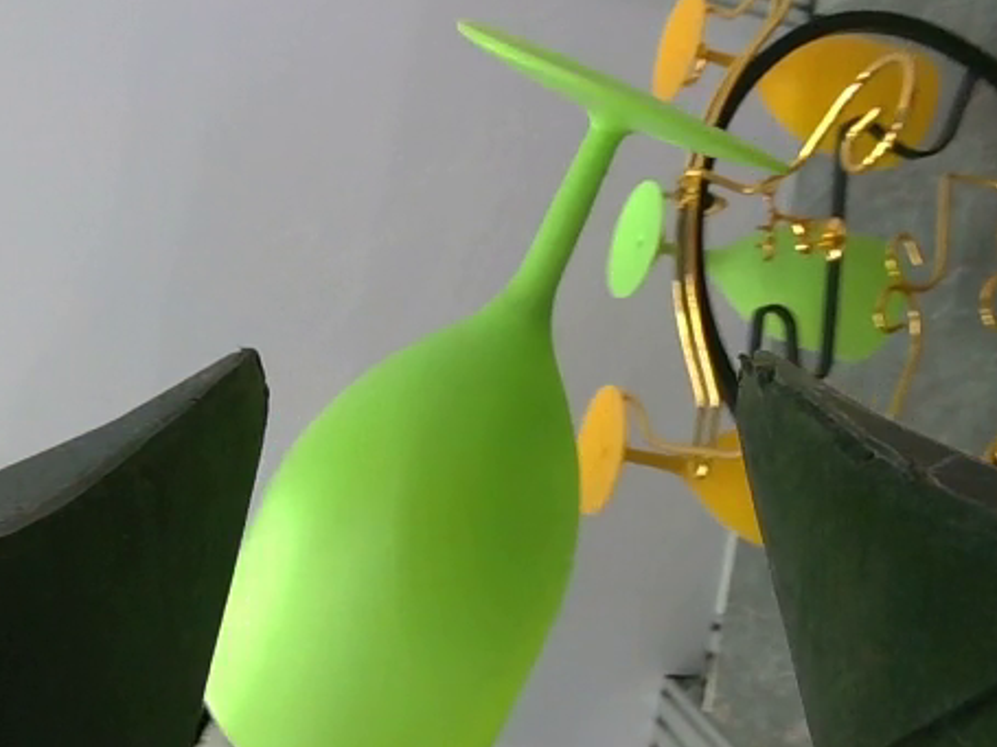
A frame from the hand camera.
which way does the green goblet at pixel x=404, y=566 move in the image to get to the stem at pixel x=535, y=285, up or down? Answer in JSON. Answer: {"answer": "up"}
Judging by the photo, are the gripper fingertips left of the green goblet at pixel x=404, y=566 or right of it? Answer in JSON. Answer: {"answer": "right"}
